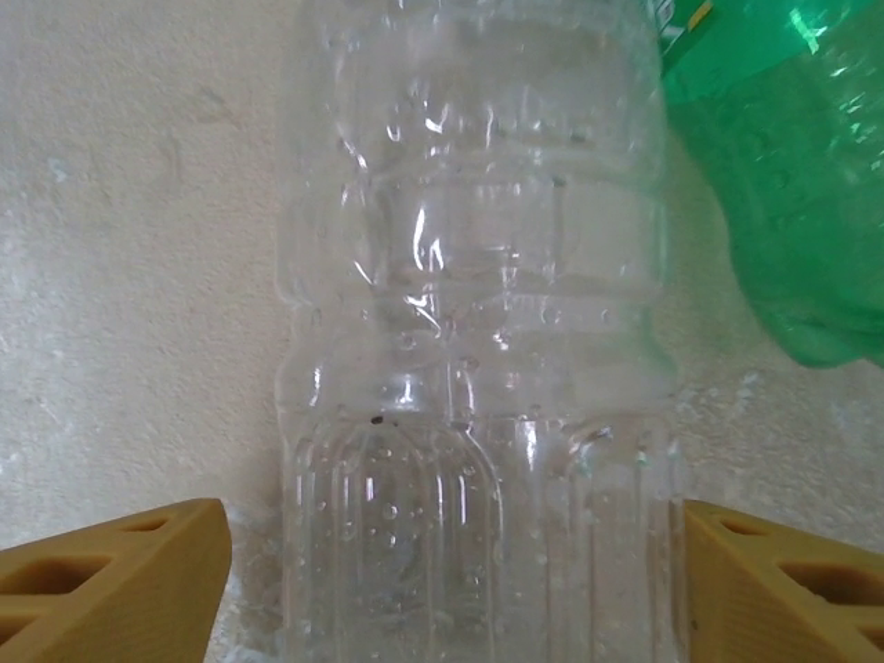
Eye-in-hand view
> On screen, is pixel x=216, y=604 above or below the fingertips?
Below
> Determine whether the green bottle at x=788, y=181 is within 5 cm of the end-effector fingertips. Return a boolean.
False
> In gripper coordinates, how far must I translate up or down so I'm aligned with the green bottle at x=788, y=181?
Up: 5.1 cm
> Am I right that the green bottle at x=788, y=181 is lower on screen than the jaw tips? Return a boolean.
False
